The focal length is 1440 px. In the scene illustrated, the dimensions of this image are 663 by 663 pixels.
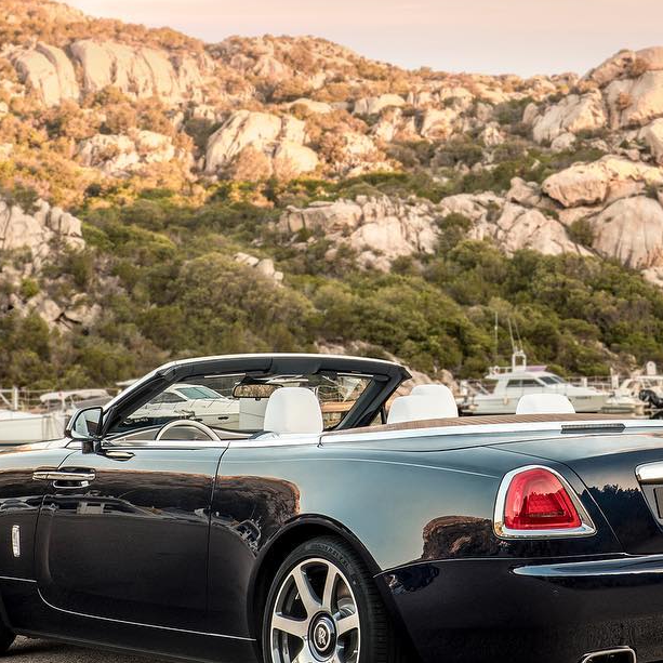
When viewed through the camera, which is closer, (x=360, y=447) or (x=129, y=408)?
(x=360, y=447)

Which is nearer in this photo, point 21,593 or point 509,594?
point 509,594

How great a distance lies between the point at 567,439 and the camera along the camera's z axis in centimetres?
505

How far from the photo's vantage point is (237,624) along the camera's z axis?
5.36 metres

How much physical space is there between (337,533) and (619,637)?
1030mm

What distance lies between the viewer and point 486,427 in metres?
5.27

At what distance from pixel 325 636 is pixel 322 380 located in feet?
4.95

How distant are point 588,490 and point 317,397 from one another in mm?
1590

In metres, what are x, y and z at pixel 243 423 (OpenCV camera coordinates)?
(-0.38, 0.40, 6.28)

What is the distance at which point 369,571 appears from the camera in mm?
4938

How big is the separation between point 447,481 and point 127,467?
5.32 ft

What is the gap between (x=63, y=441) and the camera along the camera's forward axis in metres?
6.50

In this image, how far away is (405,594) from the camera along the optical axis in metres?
4.81

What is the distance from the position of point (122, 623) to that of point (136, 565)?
0.27 meters

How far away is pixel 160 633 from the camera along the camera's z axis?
5675mm

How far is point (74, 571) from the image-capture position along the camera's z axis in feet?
20.0

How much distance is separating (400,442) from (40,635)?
2.11 m

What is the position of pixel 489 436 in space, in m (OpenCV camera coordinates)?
(0.56, 0.37, 5.12)

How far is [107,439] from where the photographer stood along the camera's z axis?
6.25m

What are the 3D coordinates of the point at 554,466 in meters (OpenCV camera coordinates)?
(0.74, 0.45, 4.79)
